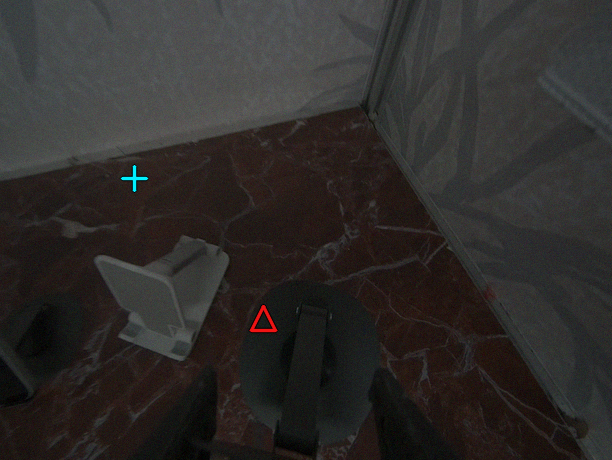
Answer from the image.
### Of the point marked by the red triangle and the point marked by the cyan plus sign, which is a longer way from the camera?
the point marked by the cyan plus sign

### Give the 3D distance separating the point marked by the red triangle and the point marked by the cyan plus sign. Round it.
30 centimetres

